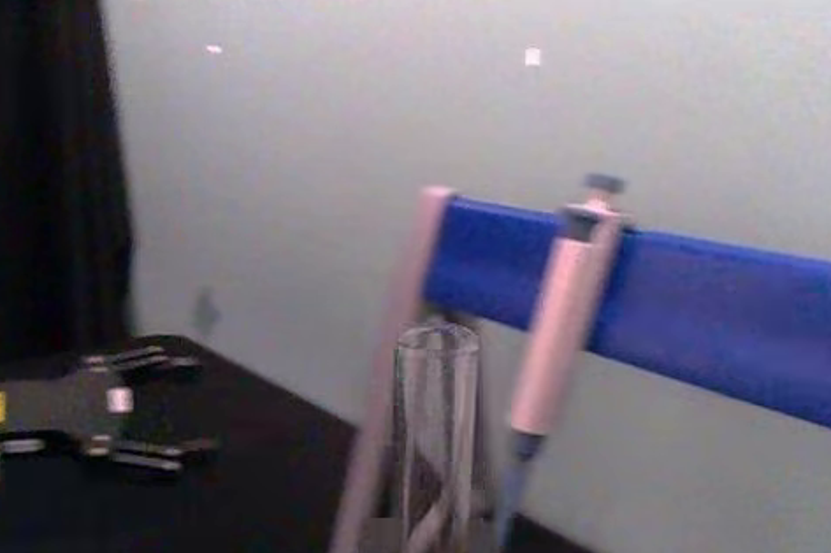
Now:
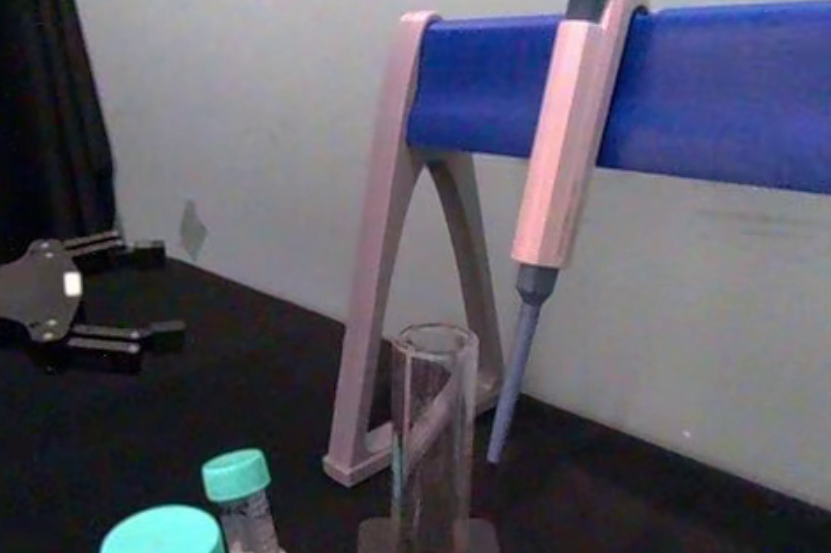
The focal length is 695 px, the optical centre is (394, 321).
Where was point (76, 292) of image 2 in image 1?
[126, 408]
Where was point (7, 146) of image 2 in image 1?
[37, 220]
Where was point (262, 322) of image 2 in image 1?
[269, 414]
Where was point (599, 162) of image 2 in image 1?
[588, 348]
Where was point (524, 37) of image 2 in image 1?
[530, 225]
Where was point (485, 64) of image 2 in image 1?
[496, 244]
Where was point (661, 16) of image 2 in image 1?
[643, 237]
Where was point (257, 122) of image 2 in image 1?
[279, 228]
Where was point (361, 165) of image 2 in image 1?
[373, 282]
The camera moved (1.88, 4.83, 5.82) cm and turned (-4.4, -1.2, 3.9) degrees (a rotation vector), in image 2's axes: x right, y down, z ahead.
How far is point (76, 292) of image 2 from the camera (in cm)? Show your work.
In image 1: (126, 408)
Lens distortion: small
Corrected for the turn = (126, 408) rotated by (4.4, 1.2, -3.9) degrees = (149, 371)
Shift in y = 371 - 292 = 79 px
Pixels from centre = 371 - 321 = 50 px
Depth = (focal length · move down - pixels from centre · move ahead) / shift = (695 · 4.83 - 50 · 5.82) / 79 = (3356.85 - 291) / 79 = 3065.85 / 79 = 38.8 cm
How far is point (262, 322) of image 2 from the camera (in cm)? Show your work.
In image 1: (269, 414)
Lens distortion: small
Corrected for the turn = (269, 414) rotated by (4.4, 1.2, -3.9) degrees = (290, 368)
Shift in y = 368 - 322 = 46 px
Pixels from centre = 368 - 321 = 47 px
Depth = (focal length · move down - pixels from centre · move ahead) / shift = (695 · 4.83 - 47 · 5.82) / 46 = (3356.85 - 273.54) / 46 = 3083.31 / 46 = 67.0 cm
